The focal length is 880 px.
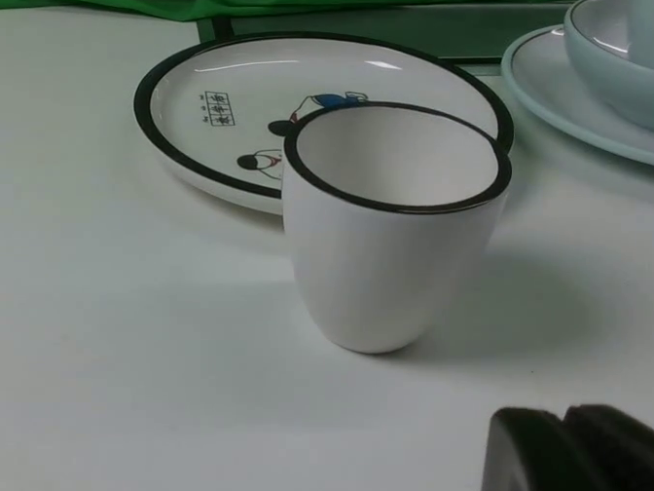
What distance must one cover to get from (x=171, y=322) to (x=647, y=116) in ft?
0.913

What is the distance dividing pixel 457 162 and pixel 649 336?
10.7 centimetres

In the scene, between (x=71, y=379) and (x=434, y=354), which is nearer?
(x=71, y=379)

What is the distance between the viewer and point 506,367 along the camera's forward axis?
1.104ft

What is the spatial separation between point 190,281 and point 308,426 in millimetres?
89

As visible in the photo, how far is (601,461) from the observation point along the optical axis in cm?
10.4

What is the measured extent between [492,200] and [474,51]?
313 mm

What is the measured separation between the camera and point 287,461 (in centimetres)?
28.6

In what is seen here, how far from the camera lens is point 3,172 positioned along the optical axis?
410mm

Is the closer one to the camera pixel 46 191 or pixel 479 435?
pixel 479 435

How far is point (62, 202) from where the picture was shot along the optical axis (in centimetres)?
39.5

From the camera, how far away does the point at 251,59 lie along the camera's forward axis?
1.669ft

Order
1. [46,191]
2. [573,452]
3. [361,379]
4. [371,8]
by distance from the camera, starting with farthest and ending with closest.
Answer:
[371,8] → [46,191] → [361,379] → [573,452]

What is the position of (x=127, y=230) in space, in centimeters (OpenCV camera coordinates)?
(-8.8, -0.7, 38.2)

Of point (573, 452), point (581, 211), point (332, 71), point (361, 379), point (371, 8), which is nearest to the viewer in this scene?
point (573, 452)

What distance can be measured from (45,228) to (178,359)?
4.07 inches

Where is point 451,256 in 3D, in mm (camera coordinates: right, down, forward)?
(40, 4, 295)

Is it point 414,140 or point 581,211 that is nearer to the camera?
point 414,140

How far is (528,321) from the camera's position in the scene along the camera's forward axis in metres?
0.361

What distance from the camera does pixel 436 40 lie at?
23.10 inches

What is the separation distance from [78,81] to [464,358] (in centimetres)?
28.8

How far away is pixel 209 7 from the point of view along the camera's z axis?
1.931 feet

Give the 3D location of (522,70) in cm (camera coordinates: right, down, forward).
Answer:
(11.1, -10.1, 52.6)
